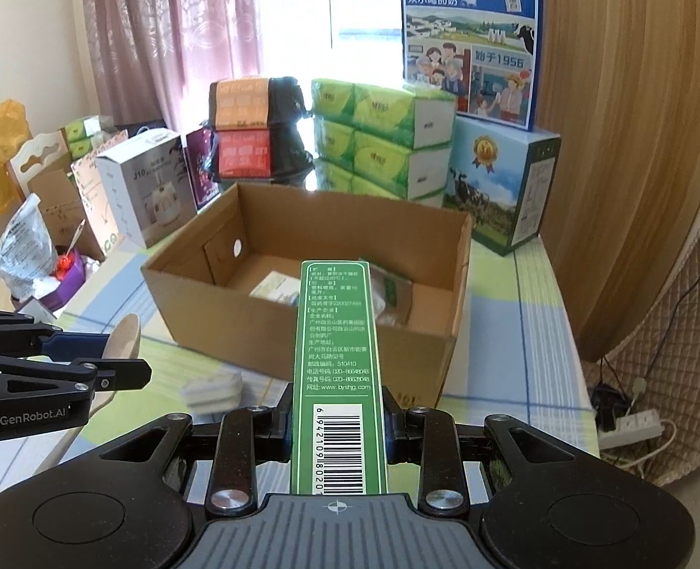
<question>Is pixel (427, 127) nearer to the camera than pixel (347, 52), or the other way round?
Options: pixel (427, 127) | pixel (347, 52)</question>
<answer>pixel (427, 127)</answer>
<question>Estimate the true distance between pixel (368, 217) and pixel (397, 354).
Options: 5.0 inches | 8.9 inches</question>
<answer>8.9 inches</answer>
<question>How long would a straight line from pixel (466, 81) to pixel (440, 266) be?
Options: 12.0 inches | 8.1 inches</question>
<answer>12.0 inches</answer>
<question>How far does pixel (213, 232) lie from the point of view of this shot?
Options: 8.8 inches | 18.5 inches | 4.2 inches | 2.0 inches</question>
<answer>18.5 inches</answer>
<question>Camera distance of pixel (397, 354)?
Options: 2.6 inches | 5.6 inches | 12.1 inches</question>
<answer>12.1 inches</answer>
